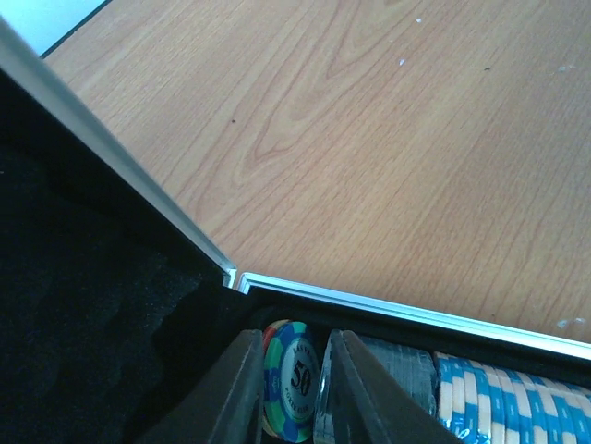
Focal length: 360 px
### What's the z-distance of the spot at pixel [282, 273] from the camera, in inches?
Estimated at 6.8 inches.

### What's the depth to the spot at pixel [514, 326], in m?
Somewhere near 0.147 meters.

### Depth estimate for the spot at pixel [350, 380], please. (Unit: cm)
Roughly 7.1 centimeters from the viewpoint.

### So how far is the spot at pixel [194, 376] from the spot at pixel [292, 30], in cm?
I'd say 21.5 centimeters.

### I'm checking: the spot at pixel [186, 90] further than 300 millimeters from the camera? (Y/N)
N.

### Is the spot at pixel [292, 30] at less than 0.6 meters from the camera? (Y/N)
Y.

